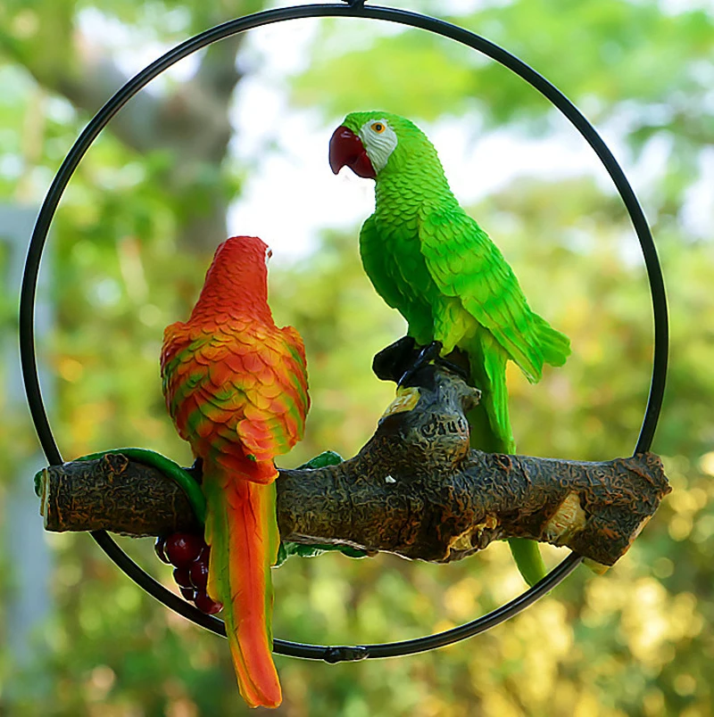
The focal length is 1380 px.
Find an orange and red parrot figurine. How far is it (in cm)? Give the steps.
Pixel: (239, 440)
Opposite edges: (228, 240), (253, 704)
Span in the image = √((253 - 228)² + (704 - 240)²) = 465 px
Actual span ≈ 15.9 cm
Depth = focal length × actual span / span in the image = 1380 × 15.9 / 465 = 47.2 cm
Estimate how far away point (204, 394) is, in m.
0.472
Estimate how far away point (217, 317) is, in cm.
49.0
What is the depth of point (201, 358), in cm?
47.8
